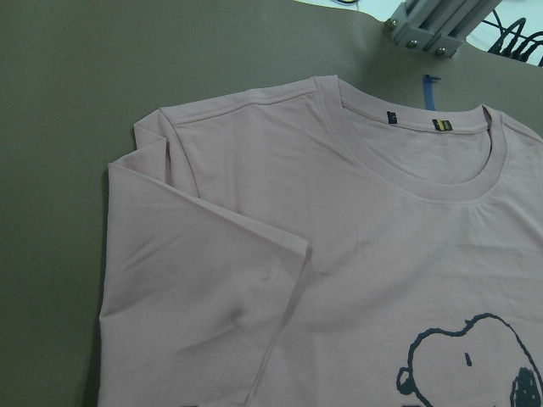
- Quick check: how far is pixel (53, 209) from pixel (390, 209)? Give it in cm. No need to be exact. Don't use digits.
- twenty-three centimetres
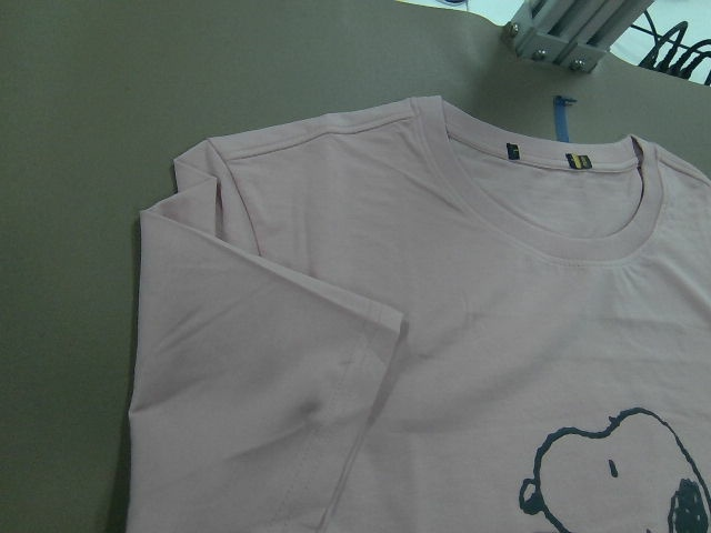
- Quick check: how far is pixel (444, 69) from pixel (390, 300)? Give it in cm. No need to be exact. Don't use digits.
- eighteen centimetres
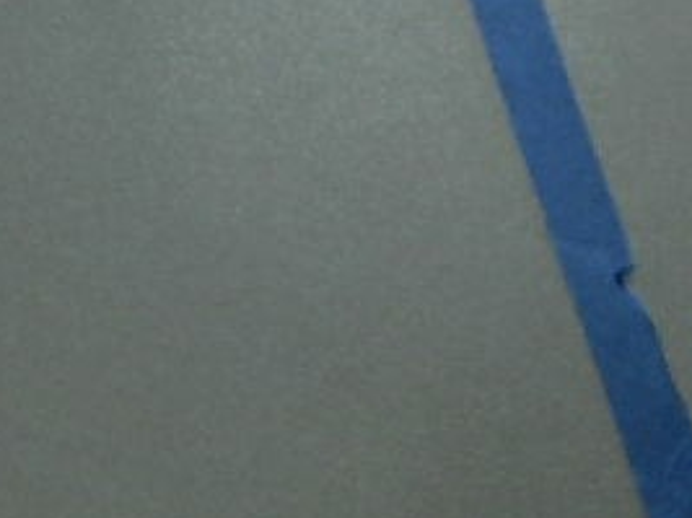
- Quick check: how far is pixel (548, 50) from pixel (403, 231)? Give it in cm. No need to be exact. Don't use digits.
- three centimetres
